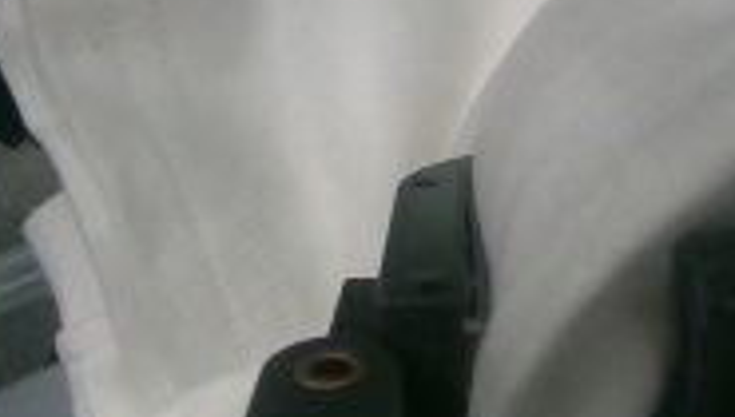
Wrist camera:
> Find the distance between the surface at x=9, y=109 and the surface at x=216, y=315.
About 72 millimeters
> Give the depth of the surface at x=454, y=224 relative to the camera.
About 81 millimeters
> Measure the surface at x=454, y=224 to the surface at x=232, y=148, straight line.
About 26 millimeters
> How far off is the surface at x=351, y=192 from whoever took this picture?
About 90 millimeters
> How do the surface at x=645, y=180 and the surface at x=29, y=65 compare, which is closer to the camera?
The surface at x=645, y=180
